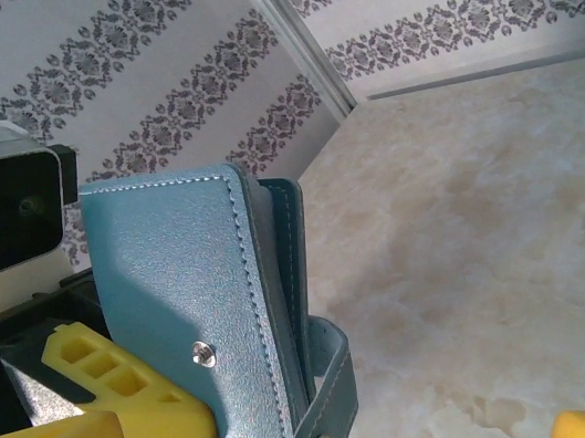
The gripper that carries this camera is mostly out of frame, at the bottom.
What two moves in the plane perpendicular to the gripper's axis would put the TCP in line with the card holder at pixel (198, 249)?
3.6cm to the left; 2.8cm up
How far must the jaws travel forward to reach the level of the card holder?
~3.6cm
